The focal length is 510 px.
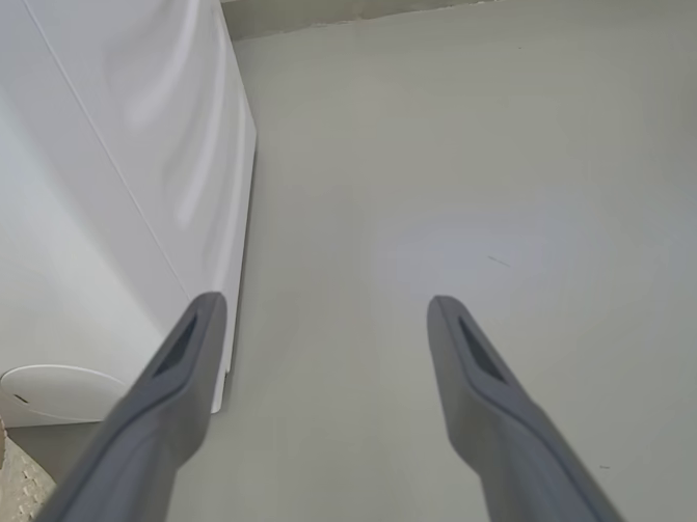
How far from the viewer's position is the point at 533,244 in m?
0.545

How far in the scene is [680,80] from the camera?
68.8cm

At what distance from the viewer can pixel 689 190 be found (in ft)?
1.859

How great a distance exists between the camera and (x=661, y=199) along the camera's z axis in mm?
561

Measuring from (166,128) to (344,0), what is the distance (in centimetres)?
62.2

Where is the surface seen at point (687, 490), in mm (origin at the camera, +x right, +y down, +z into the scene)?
(238, 161, 386)

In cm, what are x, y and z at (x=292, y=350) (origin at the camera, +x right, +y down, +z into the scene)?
(-5.4, 8.4, 49.7)

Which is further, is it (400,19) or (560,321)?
(400,19)

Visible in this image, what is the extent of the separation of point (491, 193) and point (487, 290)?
13.7cm

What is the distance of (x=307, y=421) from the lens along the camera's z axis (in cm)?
45.0

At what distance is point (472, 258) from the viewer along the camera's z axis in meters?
0.542

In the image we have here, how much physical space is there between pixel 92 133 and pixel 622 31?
2.648 ft

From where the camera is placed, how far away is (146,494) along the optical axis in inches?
2.68

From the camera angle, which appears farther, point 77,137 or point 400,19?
point 400,19

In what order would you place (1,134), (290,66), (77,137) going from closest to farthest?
1. (1,134)
2. (77,137)
3. (290,66)

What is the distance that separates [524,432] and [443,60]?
80.0cm

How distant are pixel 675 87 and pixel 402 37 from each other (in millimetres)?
404

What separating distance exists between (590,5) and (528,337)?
653 mm

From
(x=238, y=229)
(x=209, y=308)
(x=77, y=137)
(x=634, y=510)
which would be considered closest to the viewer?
(x=209, y=308)

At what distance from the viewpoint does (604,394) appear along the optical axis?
43.8 centimetres

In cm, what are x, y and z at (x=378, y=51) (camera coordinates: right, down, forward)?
(4.9, -34.6, 83.2)

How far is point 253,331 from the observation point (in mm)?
514

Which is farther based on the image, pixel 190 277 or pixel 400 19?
pixel 400 19
